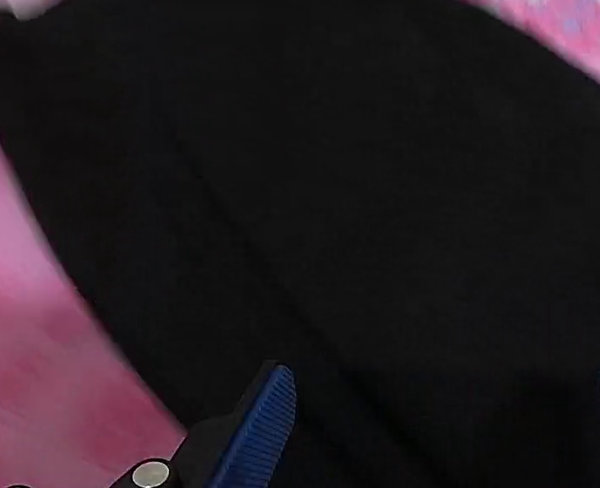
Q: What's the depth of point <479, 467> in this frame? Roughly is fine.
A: Roughly 5 inches.
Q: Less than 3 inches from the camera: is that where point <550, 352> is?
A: No.
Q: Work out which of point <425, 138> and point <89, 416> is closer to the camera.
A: Point <89, 416>.
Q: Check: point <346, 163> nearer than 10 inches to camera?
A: Yes.
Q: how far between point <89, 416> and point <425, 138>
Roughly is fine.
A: Roughly 6 inches.
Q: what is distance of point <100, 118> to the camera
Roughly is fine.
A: Roughly 10 inches.
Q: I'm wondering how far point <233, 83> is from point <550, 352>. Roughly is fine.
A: Roughly 7 inches.
